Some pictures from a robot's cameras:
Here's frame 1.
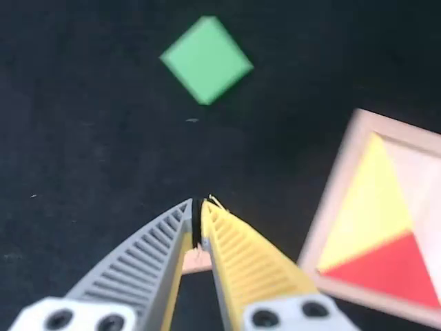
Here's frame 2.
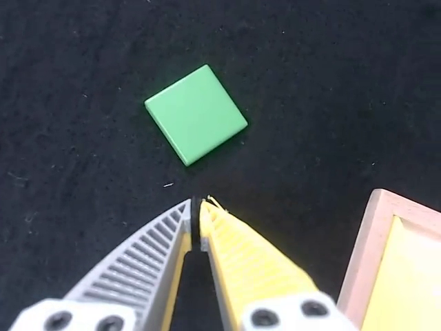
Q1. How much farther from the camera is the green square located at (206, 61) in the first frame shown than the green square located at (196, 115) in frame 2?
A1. 0.030m.

